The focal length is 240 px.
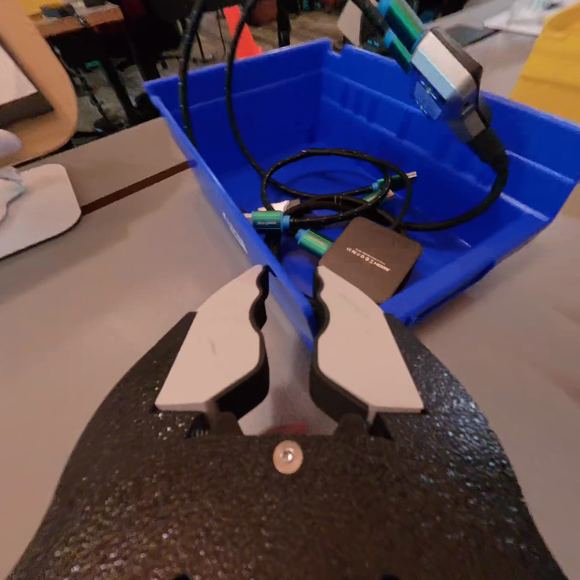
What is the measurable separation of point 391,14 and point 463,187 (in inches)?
5.50

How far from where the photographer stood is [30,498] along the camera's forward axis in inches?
5.80

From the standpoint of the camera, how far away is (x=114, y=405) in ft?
0.203

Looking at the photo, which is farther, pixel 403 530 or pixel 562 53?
pixel 562 53

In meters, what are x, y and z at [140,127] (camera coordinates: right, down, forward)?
(-0.248, -0.268, 0.402)

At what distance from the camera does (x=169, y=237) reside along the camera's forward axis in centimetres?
26.4

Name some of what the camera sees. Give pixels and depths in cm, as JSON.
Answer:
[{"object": "blue bin", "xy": [282, 94], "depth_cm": 28.2}, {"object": "silver switch", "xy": [442, 72], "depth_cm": 13.8}, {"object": "black square switch box", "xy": [373, 260], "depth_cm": 18.2}, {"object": "grey table", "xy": [94, 314], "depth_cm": 21.6}]

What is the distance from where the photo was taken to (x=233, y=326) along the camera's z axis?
86mm

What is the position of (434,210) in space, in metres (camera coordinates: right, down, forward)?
(0.145, -0.080, 0.244)

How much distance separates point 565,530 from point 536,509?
0.013 m

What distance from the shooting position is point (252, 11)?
3155 millimetres

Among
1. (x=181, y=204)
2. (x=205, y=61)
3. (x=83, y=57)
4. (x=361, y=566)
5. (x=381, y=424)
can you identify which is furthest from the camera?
(x=205, y=61)

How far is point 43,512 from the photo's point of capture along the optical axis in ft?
0.471

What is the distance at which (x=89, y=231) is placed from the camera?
274mm

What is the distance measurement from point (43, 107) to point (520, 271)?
428 mm

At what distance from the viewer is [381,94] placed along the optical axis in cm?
24.2

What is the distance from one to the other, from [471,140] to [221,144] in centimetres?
24.2

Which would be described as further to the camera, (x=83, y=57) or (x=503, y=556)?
(x=83, y=57)
